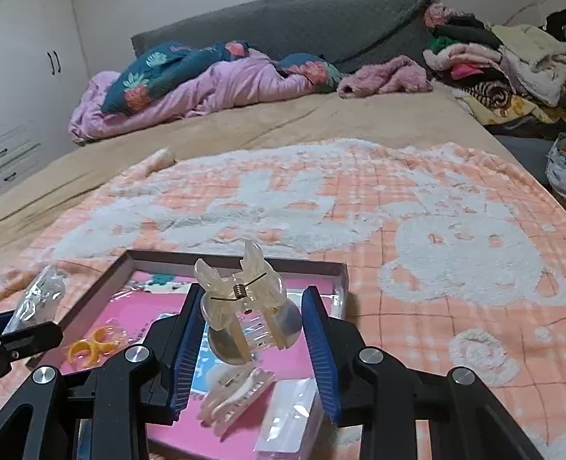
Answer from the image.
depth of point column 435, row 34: 56.1 in
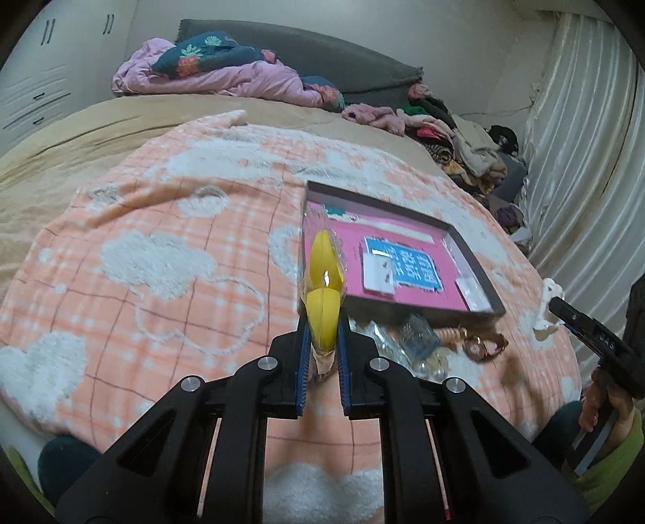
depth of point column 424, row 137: 60.1 in
